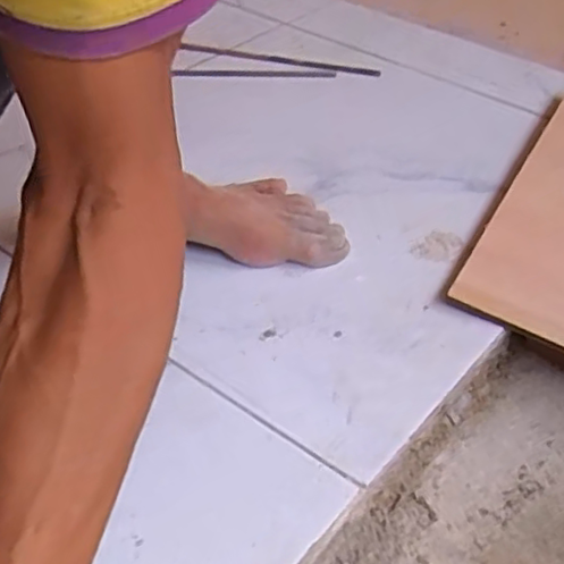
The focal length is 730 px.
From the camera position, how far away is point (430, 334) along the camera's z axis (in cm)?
54.2

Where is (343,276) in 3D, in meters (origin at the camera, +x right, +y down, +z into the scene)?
(0.051, -0.004, 0.593)

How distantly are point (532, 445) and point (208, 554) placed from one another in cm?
25.9

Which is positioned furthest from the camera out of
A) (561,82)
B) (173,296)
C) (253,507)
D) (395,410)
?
(561,82)

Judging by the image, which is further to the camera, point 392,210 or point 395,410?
point 392,210

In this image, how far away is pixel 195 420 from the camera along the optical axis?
0.50 meters

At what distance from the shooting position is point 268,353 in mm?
536

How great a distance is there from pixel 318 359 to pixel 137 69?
27.7cm

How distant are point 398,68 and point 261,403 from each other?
0.55 m

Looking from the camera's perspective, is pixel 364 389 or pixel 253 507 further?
pixel 364 389

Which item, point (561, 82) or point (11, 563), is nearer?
point (11, 563)

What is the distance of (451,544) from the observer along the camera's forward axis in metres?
0.47

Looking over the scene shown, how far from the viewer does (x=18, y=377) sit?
1.021ft

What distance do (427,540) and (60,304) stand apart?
0.30 metres

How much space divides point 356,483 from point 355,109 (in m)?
0.56

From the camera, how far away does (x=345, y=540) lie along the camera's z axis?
480mm

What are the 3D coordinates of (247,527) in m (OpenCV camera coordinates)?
(-0.020, 0.147, 0.437)

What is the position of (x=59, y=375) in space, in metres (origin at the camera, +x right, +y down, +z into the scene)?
(-0.089, 0.038, 0.305)

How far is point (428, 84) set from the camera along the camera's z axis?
2.884 ft

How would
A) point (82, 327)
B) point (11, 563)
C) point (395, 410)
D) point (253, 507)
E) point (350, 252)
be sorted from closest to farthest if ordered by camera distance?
point (11, 563) → point (82, 327) → point (253, 507) → point (395, 410) → point (350, 252)

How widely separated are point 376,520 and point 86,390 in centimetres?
26.2

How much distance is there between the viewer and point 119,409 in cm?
31.4

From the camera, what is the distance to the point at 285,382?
51.3 centimetres
